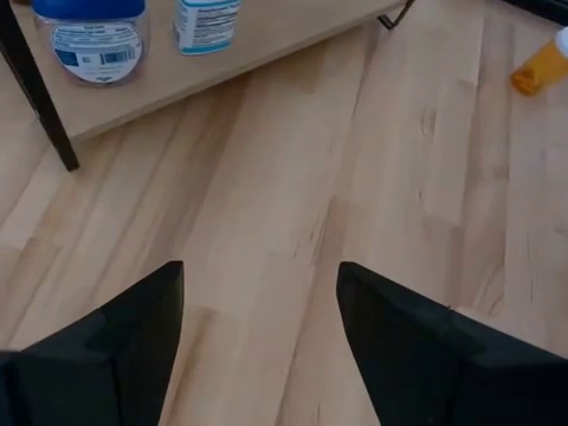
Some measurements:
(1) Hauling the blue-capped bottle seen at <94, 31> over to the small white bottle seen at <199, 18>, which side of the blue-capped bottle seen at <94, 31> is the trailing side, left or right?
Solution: left
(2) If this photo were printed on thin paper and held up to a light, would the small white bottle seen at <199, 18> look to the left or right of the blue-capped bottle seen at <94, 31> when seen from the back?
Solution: left
